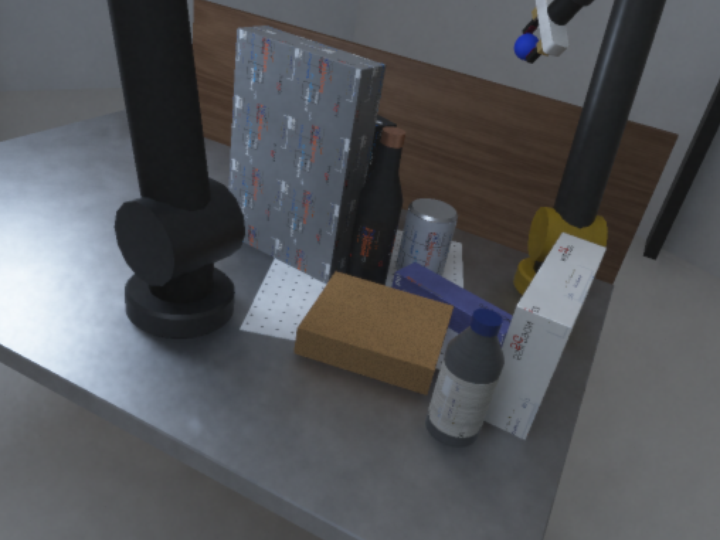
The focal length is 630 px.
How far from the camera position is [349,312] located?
2.547 ft

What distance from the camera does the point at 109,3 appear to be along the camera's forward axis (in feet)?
2.04

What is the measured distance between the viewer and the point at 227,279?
2.646ft

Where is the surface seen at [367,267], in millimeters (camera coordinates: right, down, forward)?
(11, -4, 871)

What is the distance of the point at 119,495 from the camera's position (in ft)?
4.73

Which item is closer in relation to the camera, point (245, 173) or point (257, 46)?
point (257, 46)

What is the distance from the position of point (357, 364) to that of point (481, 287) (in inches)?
12.22

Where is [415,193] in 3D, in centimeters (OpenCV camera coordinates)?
(12.5, -17.0, 139.4)

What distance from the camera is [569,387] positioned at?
2.571 feet

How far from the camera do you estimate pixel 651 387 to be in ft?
6.95

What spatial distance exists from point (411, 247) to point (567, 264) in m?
0.25

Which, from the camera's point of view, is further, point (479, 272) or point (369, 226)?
point (479, 272)

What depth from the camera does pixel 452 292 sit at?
33.90 inches

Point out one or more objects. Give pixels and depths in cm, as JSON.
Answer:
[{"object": "box", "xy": [374, 332], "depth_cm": 74.9}, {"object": "can", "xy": [427, 234], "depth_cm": 89.5}]

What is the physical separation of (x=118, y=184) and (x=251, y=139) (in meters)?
0.32

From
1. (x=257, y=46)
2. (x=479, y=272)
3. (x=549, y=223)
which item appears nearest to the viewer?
(x=257, y=46)

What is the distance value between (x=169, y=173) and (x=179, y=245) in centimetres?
7.7

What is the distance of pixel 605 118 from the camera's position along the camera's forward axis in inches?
33.02
